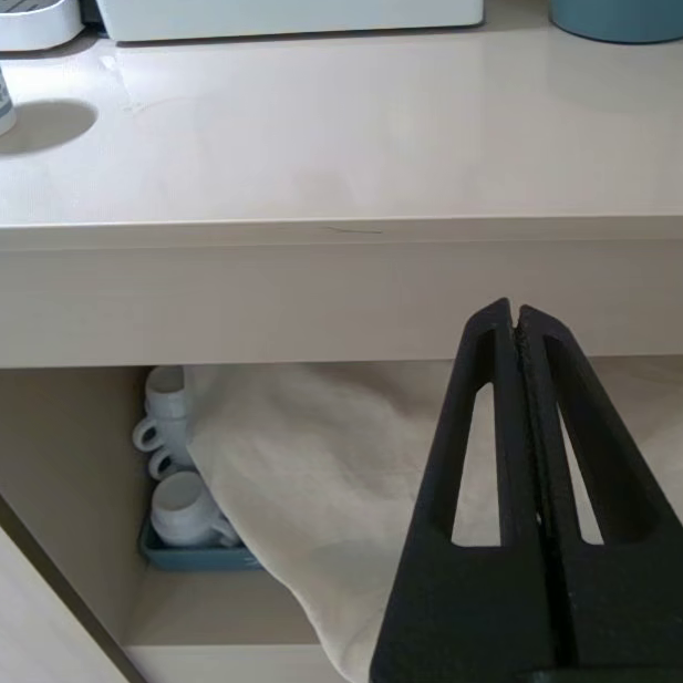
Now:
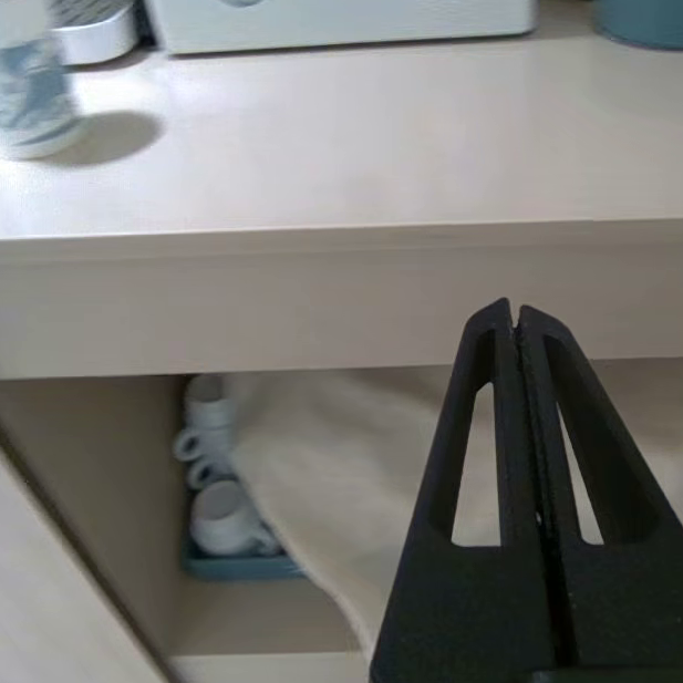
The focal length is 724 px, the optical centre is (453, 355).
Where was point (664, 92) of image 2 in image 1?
[613, 87]
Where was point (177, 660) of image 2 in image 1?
[134, 650]
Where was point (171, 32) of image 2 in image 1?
[111, 20]
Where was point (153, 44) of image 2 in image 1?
[101, 31]
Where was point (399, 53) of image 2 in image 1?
[349, 43]
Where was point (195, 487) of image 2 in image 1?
[155, 477]
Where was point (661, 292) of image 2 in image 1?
[595, 292]
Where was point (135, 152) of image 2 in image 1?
[68, 141]
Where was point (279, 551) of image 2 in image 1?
[238, 543]
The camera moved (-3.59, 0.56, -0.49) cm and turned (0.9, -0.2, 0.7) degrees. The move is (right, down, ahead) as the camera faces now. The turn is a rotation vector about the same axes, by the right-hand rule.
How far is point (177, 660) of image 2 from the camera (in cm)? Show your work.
Match in image 1: (134, 650)
Lens distortion: small
Corrected for the turn = (134, 650) rotated by (-0.9, 0.2, -0.7) degrees = (139, 667)
Shift in x = 139 − 177 = -38 px
Pixels from centre = 139 − 453 = -314 px
Depth = (focal length × move right − pixels from centre × move ahead) / shift = (724 × (-3.59) − (-314) × (-0.49)) / (-38) = (-2599.16 − 153.86) / (-38) = -2753.02 / (-38) = 72.4 cm
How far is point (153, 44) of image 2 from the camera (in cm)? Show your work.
Match in image 1: (101, 31)
Lens distortion: small
Corrected for the turn = (101, 31) rotated by (-0.9, 0.2, -0.7) degrees = (103, 49)
Shift in x = 103 − 153 = -50 px
Pixels from centre = 103 − 453 = -350 px
Depth = (focal length × move right − pixels from centre × move ahead) / shift = (724 × (-3.59) − (-350) × (-0.49)) / (-50) = (-2599.16 − 171.5) / (-50) = -2770.66 / (-50) = 55.4 cm
